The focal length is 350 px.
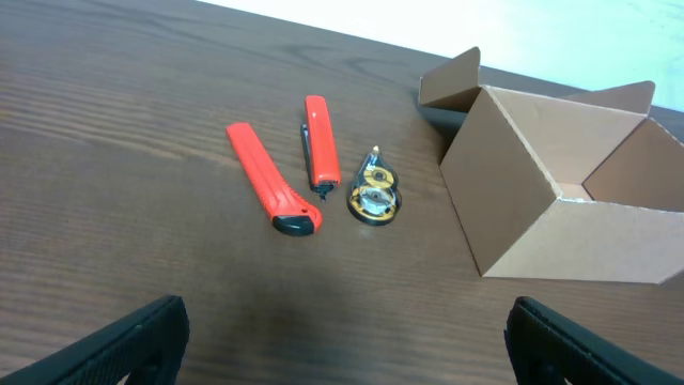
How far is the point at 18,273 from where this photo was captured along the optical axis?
0.687 feet

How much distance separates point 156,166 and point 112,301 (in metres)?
0.119

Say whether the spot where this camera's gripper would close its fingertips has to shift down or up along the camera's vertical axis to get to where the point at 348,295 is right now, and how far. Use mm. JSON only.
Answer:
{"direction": "down", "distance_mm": 39}

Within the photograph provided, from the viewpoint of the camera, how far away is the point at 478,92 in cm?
32.1

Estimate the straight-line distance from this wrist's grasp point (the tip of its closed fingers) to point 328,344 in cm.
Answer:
14.2

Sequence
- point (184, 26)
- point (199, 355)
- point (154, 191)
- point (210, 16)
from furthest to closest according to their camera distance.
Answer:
point (210, 16), point (184, 26), point (154, 191), point (199, 355)

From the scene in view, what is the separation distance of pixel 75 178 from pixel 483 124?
332 mm

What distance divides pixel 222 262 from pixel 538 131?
12.50 inches

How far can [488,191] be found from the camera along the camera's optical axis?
0.924 feet

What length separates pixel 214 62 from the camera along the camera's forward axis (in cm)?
41.9

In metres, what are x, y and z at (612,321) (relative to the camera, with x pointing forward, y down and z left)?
(0.285, 0.106, -0.222)

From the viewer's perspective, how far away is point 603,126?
0.341 metres

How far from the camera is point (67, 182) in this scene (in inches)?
10.26

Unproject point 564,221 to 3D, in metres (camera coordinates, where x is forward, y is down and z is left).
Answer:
(0.234, 0.019, -0.149)

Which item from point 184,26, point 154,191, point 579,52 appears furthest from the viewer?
point 579,52

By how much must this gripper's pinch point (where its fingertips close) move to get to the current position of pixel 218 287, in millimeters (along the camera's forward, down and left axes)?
(136, 29, 84)

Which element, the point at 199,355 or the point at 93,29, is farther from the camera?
the point at 93,29

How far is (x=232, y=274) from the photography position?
0.786 feet

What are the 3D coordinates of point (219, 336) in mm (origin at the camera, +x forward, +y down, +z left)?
(210, 87, 76)

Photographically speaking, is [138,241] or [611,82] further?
[611,82]

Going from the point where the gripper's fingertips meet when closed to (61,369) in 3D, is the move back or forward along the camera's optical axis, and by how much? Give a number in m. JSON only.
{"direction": "back", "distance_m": 0.038}

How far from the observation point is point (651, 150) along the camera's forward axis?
325 millimetres

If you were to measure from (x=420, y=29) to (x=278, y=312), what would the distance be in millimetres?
511

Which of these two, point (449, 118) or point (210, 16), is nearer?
point (449, 118)

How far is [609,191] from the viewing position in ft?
1.182

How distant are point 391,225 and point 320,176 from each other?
7.6 centimetres

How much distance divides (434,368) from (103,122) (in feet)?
1.116
